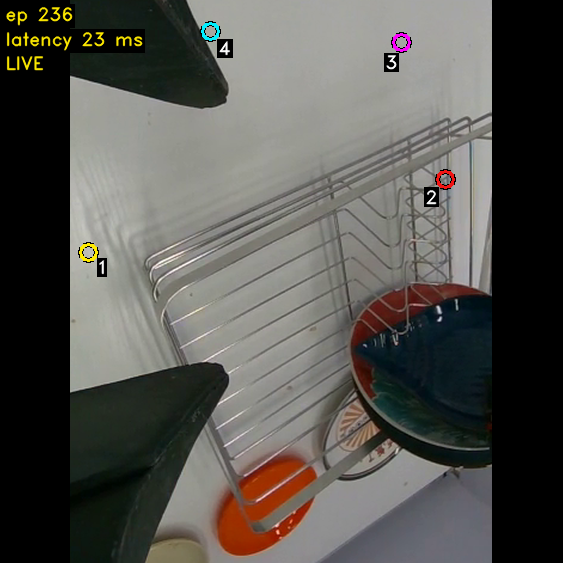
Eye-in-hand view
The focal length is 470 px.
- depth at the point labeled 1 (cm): 38
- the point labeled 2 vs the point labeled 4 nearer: point labeled 4
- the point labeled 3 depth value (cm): 46
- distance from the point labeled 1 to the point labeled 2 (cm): 43
